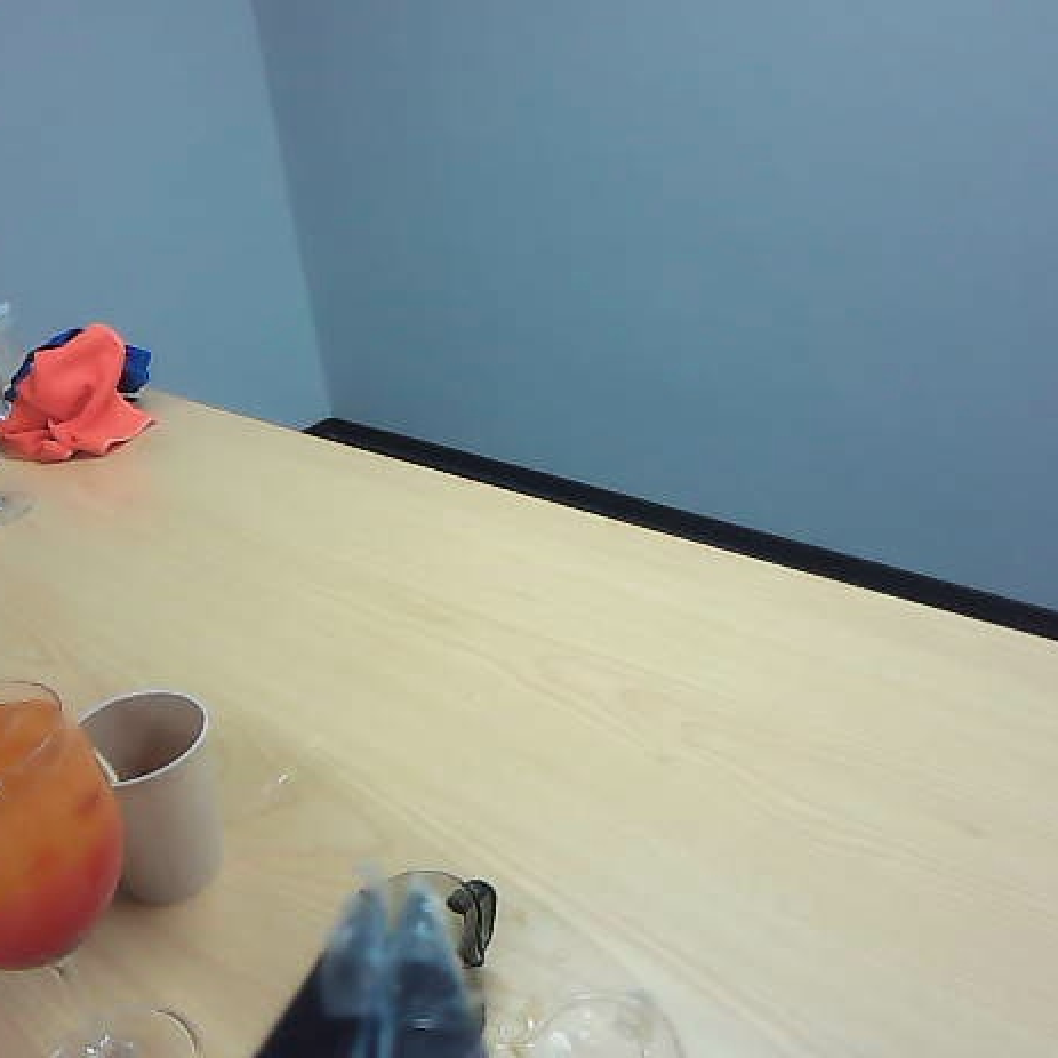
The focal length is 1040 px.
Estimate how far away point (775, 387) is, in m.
1.881
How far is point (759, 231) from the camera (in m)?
1.752
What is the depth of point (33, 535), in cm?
95.1
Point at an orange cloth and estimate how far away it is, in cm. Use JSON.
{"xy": [71, 407], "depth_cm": 111.9}
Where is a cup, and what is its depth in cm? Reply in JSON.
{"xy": [151, 732], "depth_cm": 56.7}
